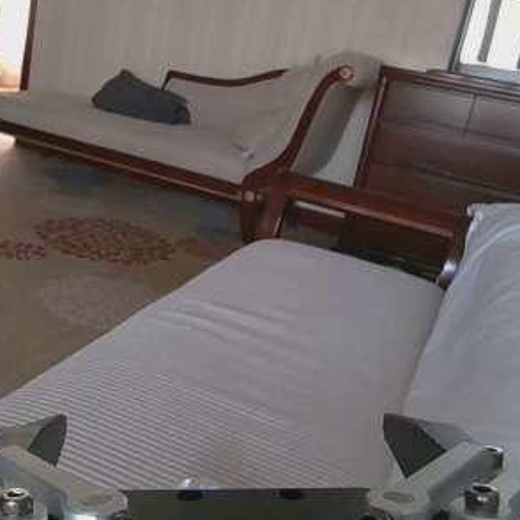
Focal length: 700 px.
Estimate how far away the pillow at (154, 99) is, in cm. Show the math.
True span: about 43.4 cm
Opposite edges: (102, 86), (188, 108)
Span in the image = sqrt((188 - 102)^2 + (108 - 86)^2) = 89 px
Depth = focal length * true span / span in the image = 700 * 43.4 / 89 = 341.3 cm
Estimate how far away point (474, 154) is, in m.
2.771
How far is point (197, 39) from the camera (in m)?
3.552
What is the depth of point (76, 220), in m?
2.906
